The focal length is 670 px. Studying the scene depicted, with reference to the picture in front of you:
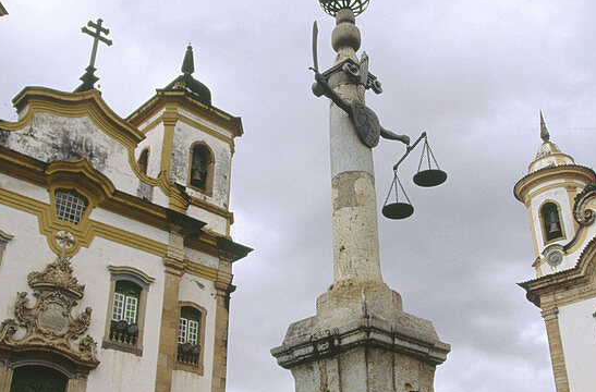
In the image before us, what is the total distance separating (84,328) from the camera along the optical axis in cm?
1662

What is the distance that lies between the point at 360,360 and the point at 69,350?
12792 millimetres

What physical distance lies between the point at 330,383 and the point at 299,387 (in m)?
0.34

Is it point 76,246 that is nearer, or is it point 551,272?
point 76,246

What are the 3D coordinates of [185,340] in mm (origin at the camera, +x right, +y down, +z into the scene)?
(-3097, 4058, 19141)

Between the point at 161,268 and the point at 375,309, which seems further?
the point at 161,268

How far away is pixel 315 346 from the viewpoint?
5.13 metres

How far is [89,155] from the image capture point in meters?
18.9

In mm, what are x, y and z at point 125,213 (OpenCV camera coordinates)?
(-4661, 500, 18851)

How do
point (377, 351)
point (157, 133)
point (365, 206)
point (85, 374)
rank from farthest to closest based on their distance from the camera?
point (157, 133)
point (85, 374)
point (365, 206)
point (377, 351)

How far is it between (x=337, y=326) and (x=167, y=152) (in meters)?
17.4

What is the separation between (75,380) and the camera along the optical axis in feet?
52.9

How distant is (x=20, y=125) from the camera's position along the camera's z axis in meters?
17.8

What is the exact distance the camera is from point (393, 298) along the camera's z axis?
539 cm

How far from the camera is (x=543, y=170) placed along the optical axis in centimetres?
2732

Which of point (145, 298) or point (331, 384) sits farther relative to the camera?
point (145, 298)

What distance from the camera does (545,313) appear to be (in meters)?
24.7

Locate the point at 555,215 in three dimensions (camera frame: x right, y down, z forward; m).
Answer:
(10.59, 0.79, 26.75)

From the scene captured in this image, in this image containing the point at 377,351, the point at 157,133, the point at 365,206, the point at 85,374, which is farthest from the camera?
the point at 157,133

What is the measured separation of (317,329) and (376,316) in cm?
56

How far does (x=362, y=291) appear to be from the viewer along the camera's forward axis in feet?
17.4

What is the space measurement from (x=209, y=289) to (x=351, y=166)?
48.4 feet

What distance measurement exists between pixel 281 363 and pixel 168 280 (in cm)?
1401
